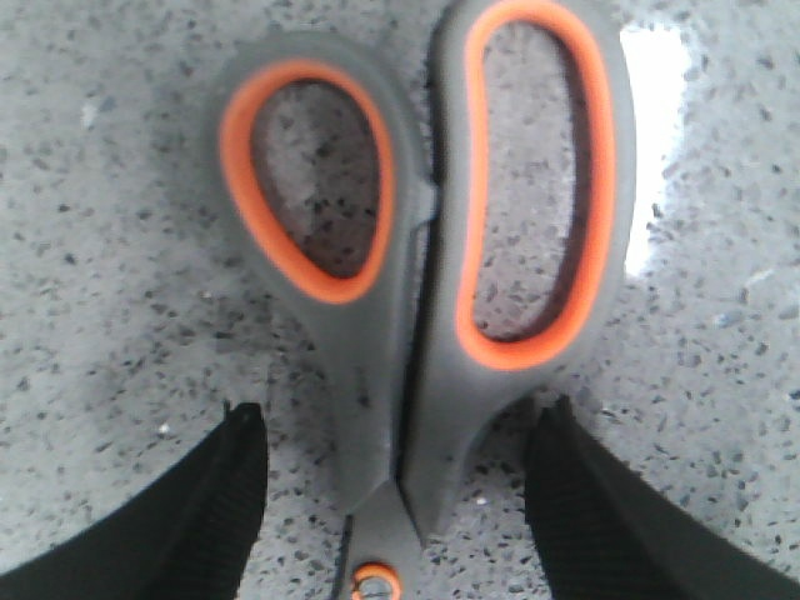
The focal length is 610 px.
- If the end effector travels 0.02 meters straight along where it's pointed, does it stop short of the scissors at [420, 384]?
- No.
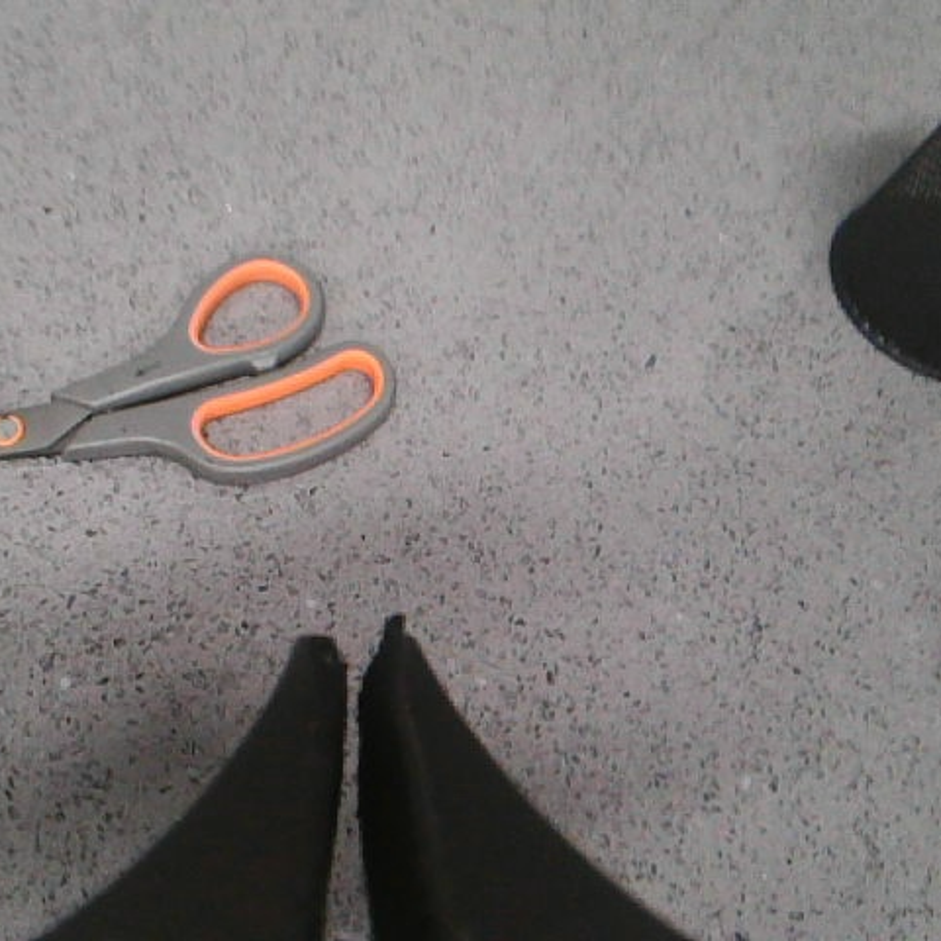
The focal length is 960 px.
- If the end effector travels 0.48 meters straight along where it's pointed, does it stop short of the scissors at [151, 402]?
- No.
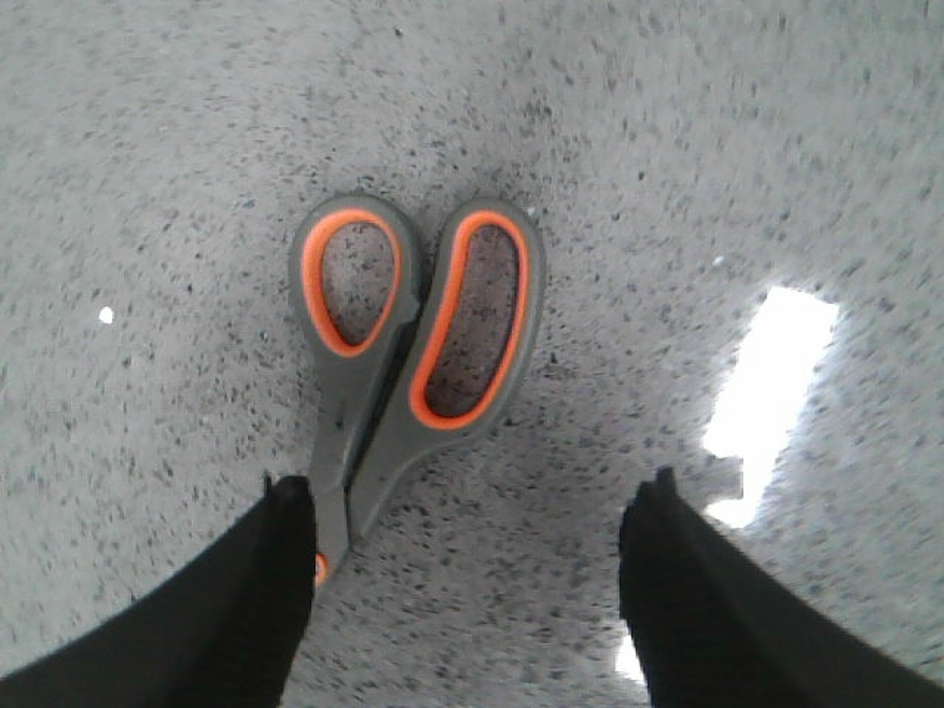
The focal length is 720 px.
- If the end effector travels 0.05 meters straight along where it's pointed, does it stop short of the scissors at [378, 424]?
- Yes.
